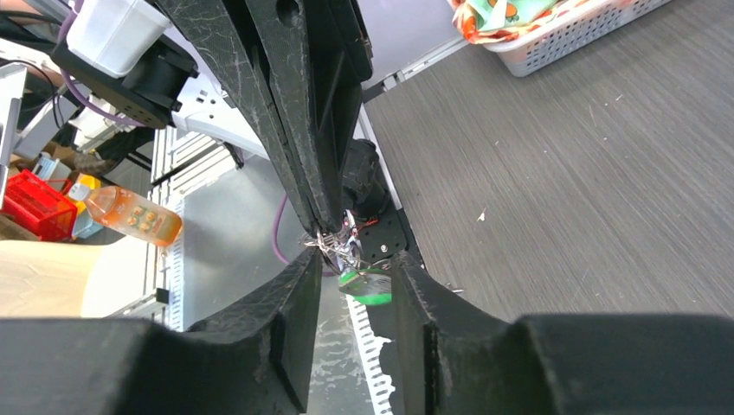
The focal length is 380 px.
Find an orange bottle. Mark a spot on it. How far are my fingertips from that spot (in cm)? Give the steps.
Where the fingertips would meet: pixel (354, 257), depth ≈ 14.9 cm
Orange bottle: pixel (120, 209), depth ≈ 68.9 cm
Forward = object depth - fingertip depth = 68.9 - 14.9 = 54.0 cm
Right of the fingertips ≈ -44.5 cm
Down from the fingertips ≈ -2.3 cm
Straight-line distance = √(forward² + right² + down²) = √(54.0² + (-44.5)² + (-2.3)²) = 70.0 cm
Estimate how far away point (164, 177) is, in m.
0.93
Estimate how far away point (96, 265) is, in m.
1.48
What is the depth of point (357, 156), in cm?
49.7
